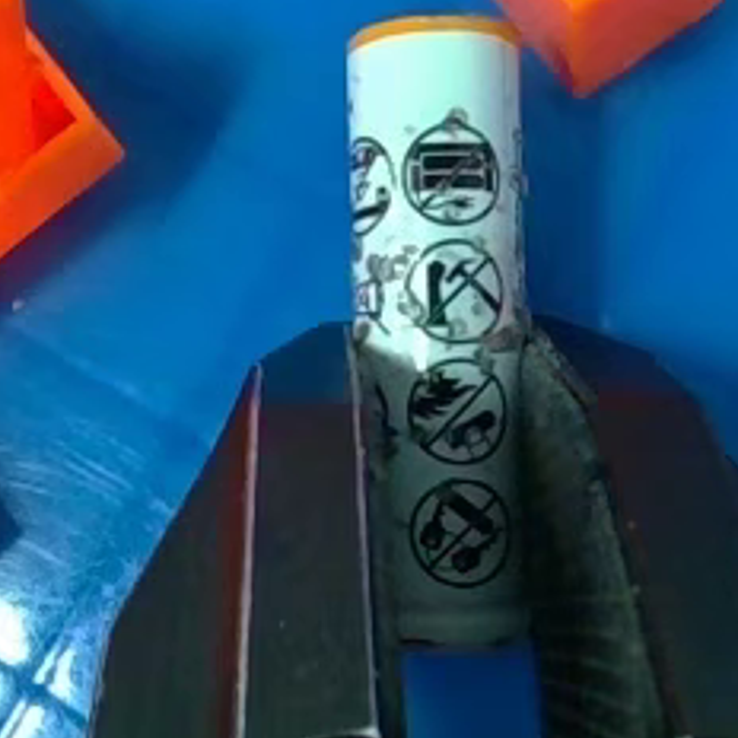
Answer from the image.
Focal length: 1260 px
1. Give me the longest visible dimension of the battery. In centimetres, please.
The length of the battery is about 5 cm.
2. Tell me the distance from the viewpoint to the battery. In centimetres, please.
The battery is at a depth of 9 cm.
